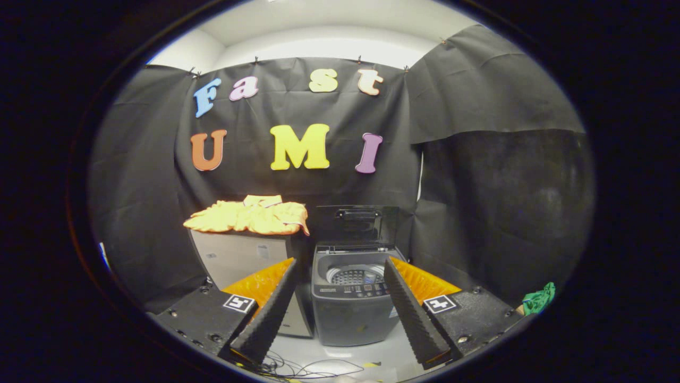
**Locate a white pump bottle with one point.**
not in frame

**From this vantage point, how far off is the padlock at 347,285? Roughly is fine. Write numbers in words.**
not visible

**what is distance between the point at 410,238 and the point at 269,224
Roughly is fine. Write numbers in words.**
ninety-four centimetres

**How far from the point at 363,74 is the black cloth wall at 478,175? Roughly is fine. Write numbers in words.**
one hundred four centimetres

